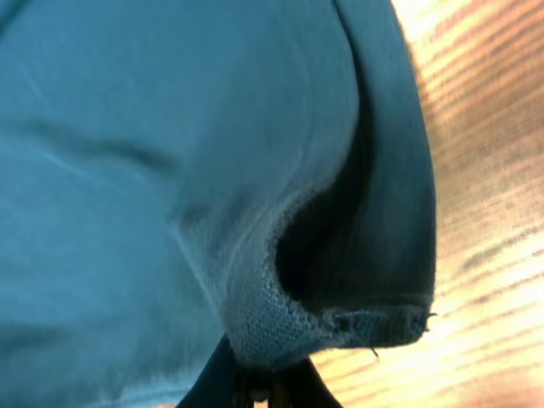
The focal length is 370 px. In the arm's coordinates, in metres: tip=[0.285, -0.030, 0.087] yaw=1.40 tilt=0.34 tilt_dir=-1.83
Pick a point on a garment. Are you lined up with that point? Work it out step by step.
Garment: pixel (155, 205)
Going straight down, the gripper lands at: (327, 200)
Offset right in the image ≈ -0.100 m
Offset up in the image ≈ -0.018 m
Image right, in the arm's axes = (cos(yaw), sin(yaw)) = (cos(1.40), sin(1.40)) = (0.170, 0.985)
Image up, in the arm's axes = (-sin(yaw), cos(yaw)) = (-0.985, 0.170)
Move = offset right × image right + offset up × image up = -0.100 × (0.170, 0.985) + (-0.018) × (-0.985, 0.170) = (0.001, -0.102) m
Target = tip + move = (0.285, -0.030) + (0.001, -0.102) = (0.286, -0.132) m
Distance to move = √(0.001² + (-0.102)²) = 0.102 m
Lined up (within 0.02 m)? 0.102 ≥ 0.02, so no
